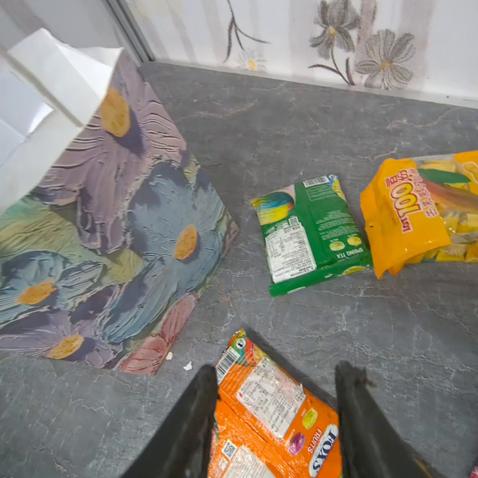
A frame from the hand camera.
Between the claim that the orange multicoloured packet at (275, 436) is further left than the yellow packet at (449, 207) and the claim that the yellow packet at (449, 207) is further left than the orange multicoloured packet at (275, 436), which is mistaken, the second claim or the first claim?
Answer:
The second claim.
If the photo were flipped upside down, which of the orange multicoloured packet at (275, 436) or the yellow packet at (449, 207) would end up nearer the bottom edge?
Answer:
The yellow packet.
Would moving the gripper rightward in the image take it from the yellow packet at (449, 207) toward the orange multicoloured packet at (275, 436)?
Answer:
No.
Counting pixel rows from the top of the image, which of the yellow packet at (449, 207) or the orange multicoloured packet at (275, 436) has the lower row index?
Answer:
The yellow packet.
